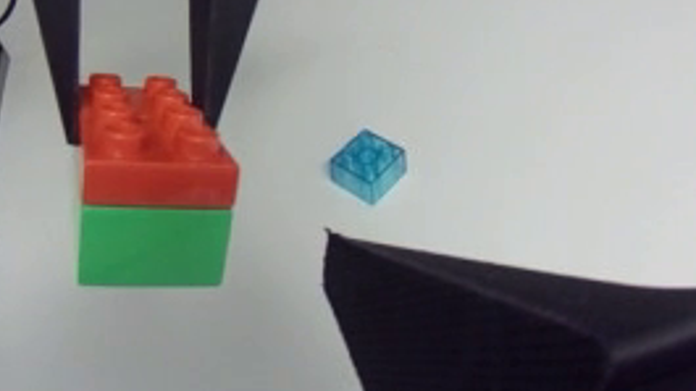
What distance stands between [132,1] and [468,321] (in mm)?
556

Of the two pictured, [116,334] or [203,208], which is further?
[116,334]

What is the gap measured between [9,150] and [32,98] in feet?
0.213

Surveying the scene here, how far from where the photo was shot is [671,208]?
309mm

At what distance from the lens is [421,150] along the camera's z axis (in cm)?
36.4

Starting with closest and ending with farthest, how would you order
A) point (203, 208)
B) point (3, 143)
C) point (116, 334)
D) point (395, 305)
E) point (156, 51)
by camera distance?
point (395, 305)
point (203, 208)
point (116, 334)
point (3, 143)
point (156, 51)

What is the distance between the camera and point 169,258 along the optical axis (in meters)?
0.120

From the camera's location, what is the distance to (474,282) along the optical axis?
0.251ft

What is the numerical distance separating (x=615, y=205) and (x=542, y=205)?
0.045 m

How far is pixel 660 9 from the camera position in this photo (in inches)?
16.48

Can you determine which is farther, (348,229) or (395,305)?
(348,229)

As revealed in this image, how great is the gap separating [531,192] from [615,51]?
0.147 meters

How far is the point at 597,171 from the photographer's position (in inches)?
13.15

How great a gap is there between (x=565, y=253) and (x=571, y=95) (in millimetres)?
121

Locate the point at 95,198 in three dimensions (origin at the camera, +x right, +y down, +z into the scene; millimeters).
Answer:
(-48, 1, 108)

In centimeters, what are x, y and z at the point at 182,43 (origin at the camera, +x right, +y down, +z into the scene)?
(-13.6, -12.7, 47.4)

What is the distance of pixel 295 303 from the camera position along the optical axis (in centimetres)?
30.7

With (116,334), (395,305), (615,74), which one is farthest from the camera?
(615,74)

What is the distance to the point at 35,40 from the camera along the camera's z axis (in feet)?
1.687

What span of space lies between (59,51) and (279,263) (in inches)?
8.36

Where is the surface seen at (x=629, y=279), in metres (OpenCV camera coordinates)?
(0.149, 0.048, 0.287)

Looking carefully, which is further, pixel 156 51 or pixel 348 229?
pixel 156 51

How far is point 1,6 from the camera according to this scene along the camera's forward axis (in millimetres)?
579
